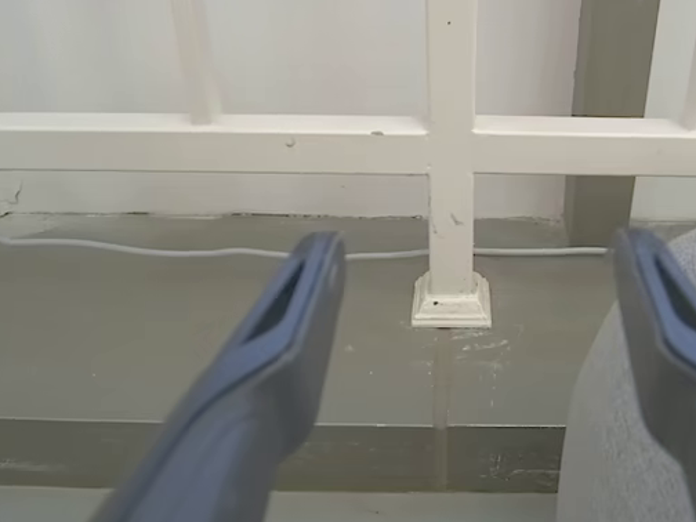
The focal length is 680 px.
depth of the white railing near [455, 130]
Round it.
53 cm.
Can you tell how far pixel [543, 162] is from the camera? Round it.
53 cm.
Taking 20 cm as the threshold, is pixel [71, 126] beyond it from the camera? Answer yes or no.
Yes.
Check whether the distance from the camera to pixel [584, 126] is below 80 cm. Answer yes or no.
Yes.
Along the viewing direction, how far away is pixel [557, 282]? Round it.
66 cm.
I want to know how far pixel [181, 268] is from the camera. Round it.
74 cm.
